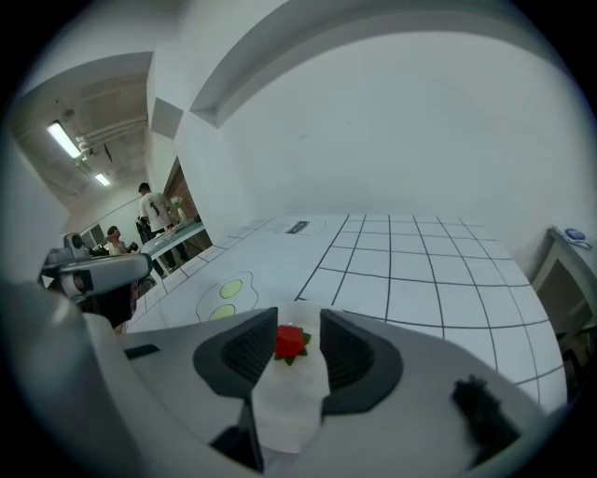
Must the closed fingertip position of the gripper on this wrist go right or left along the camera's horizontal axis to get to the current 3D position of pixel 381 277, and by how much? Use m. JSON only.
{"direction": "right", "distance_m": 0.129}

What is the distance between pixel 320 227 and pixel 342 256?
6.00 inches

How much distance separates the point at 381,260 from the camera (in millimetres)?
220

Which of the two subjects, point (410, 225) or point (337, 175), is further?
point (337, 175)

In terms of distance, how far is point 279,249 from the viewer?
0.33 meters

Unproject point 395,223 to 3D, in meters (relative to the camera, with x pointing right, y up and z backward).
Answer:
(0.238, 0.035, -0.312)

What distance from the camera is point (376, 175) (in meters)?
0.41

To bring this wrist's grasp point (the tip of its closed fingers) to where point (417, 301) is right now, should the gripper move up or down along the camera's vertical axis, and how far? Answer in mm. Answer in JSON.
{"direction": "down", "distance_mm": 26}

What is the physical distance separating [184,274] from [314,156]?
58.7 cm

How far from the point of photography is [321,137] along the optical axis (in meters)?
0.44

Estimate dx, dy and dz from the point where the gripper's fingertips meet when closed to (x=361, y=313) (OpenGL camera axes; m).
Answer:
(0.081, -0.038, -0.043)

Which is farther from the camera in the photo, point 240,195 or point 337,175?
point 240,195

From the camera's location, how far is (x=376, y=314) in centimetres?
14.3

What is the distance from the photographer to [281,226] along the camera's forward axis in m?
0.47

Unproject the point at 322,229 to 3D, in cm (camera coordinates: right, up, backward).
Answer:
(6.2, 2.3, -37.9)

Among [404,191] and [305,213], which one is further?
[305,213]

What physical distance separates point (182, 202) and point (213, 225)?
130.7 centimetres

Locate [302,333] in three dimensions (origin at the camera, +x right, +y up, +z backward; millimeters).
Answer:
(3, -102, -132)

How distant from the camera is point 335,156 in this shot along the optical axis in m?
0.45

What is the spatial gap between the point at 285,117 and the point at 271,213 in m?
0.47

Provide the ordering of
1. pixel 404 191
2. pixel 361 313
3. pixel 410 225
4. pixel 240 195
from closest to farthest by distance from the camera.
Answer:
pixel 361 313 → pixel 410 225 → pixel 404 191 → pixel 240 195

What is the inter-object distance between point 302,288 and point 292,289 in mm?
16

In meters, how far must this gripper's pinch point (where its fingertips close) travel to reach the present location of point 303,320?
0.07

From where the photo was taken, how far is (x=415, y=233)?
0.25 metres

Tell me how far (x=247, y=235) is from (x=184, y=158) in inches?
33.55

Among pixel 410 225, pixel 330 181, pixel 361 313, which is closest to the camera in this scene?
pixel 361 313

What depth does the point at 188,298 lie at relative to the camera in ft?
0.77
